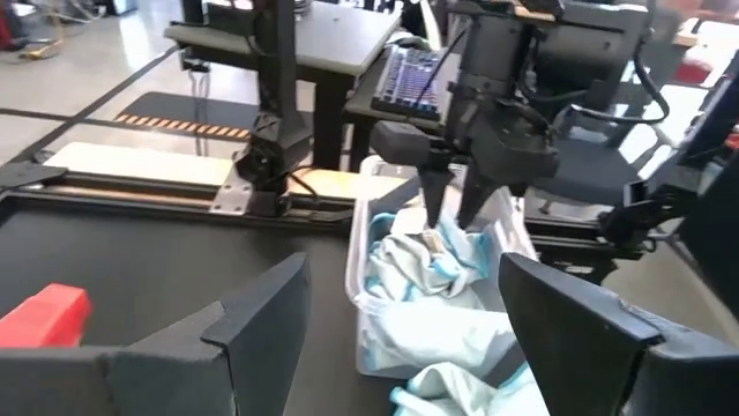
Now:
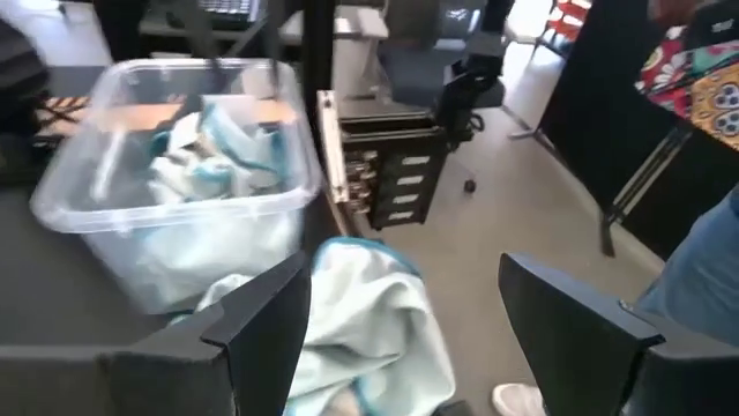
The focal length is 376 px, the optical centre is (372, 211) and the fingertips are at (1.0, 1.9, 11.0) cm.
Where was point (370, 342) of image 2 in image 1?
out of view
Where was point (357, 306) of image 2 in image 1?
out of view
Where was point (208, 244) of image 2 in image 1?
[427, 328]
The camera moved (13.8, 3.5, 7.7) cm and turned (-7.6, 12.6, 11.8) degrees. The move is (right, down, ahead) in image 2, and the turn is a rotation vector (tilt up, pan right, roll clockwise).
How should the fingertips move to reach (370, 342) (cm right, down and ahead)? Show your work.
In image 1: out of view, so can't triangulate
Depth by eye ~ 28.0 cm
Right of the camera = (x - centre x) * depth / focal length = (370 - 372) * 28.0 / 376 = -0.1 cm
Down from the camera = (y - centre y) * depth / focal length = (342 - 211) * 28.0 / 376 = 9.8 cm
Offset = (right, down, depth) - fingertips = (-0.1, 9.8, 28.0) - (1.0, 1.9, 11.0) = (-1.1, 7.9, 17.0) cm
Between the fingers? no
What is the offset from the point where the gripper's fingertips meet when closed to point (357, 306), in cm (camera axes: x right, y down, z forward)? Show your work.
In image 1: out of view, so can't triangulate
Depth by eye ~ 26.3 cm
Right of the camera = (x - centre x) * depth / focal length = (357 - 372) * 26.3 / 376 = -1.0 cm
Down from the camera = (y - centre y) * depth / focal length = (306 - 211) * 26.3 / 376 = 6.6 cm
Offset = (right, down, depth) - fingertips = (-1.0, 6.6, 26.3) - (1.0, 1.9, 11.0) = (-2.0, 4.7, 15.3) cm
Between the fingers? no
